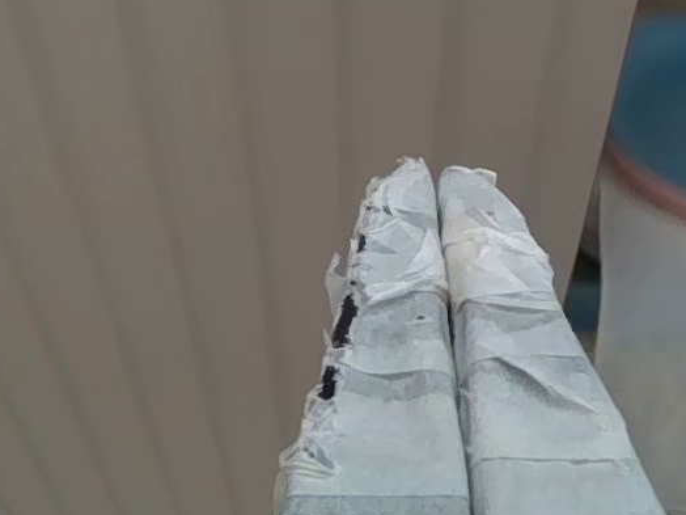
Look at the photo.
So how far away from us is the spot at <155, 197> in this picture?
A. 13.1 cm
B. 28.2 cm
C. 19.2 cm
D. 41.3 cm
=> D
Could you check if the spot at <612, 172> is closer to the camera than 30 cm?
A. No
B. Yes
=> A
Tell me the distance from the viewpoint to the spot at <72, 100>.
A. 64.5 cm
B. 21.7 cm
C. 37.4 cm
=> C
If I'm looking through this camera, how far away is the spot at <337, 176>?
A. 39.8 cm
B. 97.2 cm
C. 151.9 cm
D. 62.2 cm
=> A
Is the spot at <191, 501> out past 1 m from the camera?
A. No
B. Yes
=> A
